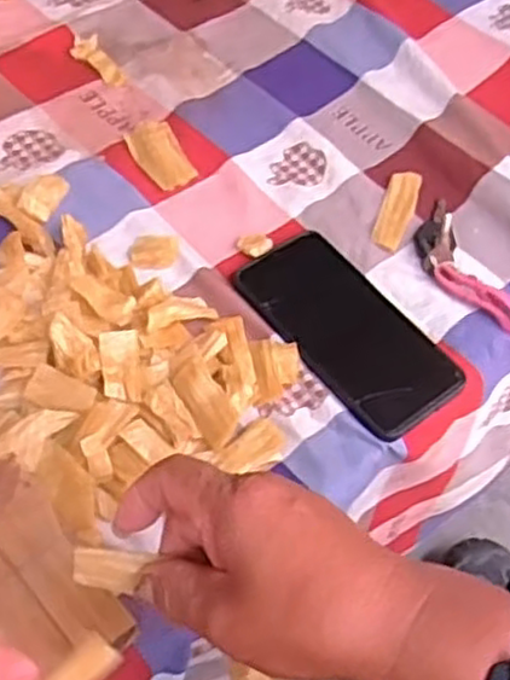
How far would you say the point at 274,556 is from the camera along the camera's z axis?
13.11 inches

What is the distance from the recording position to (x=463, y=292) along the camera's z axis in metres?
0.589

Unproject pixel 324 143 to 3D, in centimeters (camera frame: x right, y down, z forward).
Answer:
(5.5, -15.6, 66.9)

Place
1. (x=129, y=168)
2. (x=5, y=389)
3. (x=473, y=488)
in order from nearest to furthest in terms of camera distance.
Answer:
(x=5, y=389), (x=129, y=168), (x=473, y=488)

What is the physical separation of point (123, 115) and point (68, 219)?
128mm

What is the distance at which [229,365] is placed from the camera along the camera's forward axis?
1.774 feet

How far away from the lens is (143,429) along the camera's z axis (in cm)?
51.7

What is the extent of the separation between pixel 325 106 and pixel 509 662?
50.1 centimetres

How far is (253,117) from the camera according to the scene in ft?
2.247

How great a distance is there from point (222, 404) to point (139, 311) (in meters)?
0.088

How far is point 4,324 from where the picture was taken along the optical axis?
1.802 ft

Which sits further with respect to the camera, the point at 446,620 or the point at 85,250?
the point at 85,250

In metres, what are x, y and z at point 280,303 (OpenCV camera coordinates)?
(0.018, -0.025, 0.576)

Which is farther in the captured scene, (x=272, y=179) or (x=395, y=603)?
(x=272, y=179)

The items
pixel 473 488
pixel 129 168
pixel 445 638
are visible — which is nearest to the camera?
pixel 445 638

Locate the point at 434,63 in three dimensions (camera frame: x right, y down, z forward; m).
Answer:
(0.152, -0.235, 0.713)

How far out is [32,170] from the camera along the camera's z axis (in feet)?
2.141

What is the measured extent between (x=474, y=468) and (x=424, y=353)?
0.178m

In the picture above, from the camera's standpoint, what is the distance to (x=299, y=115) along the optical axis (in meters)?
0.689

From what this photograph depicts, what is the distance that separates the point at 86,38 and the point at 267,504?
1.718 feet

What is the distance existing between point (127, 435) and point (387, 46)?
0.425 metres

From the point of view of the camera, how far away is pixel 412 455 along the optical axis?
1.825ft

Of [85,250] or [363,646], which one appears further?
[85,250]
